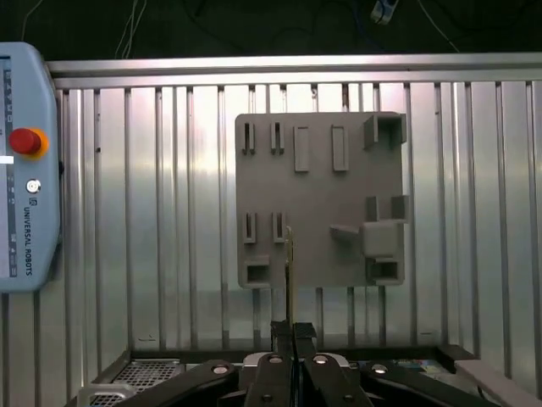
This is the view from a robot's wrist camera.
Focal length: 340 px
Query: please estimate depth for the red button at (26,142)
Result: Approximately 37.3 cm
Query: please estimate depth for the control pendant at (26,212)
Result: Approximately 39.0 cm
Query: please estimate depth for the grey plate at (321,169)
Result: Approximately 41.8 cm
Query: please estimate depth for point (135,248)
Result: Approximately 42.4 cm
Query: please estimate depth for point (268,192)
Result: Approximately 41.8 cm
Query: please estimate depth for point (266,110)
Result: Approximately 42.8 cm
